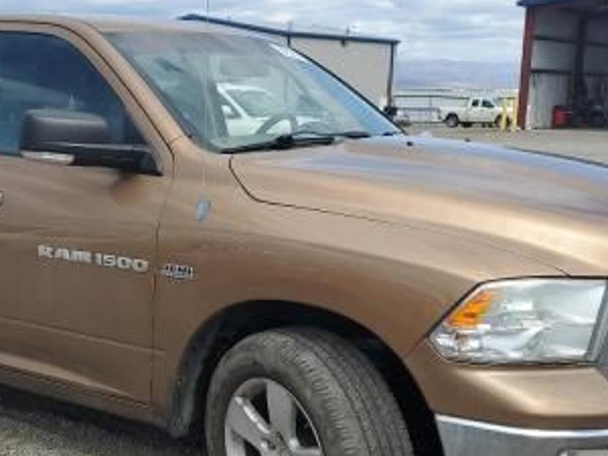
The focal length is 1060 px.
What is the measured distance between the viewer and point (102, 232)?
12.7 feet

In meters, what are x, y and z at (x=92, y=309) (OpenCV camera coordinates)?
(-0.80, 0.30, 3.95)

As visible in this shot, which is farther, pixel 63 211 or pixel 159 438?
pixel 159 438

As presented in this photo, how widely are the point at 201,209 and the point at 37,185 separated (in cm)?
80

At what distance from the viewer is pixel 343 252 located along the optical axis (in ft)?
11.1

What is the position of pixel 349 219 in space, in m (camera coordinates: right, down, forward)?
(0.14, -0.02, 3.44)

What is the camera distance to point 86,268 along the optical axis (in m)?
3.93

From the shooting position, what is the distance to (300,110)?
4504 mm

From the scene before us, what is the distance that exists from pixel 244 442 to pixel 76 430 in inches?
54.7

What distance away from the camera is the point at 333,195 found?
11.6 feet

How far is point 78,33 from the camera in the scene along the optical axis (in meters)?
4.25

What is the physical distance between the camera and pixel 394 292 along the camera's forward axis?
10.8 feet

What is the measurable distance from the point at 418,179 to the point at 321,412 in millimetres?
836

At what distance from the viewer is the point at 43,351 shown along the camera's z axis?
4.15m

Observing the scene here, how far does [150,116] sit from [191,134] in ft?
0.56

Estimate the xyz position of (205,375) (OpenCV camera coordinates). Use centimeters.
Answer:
(-36, 55, 394)

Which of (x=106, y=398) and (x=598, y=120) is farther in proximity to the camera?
(x=598, y=120)

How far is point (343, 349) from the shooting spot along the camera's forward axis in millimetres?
3470

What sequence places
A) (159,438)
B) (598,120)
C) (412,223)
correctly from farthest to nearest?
(598,120)
(159,438)
(412,223)

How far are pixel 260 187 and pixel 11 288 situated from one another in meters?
1.21

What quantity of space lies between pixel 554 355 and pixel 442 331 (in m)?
0.32

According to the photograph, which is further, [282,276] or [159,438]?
[159,438]

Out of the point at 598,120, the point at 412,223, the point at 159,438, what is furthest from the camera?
the point at 598,120
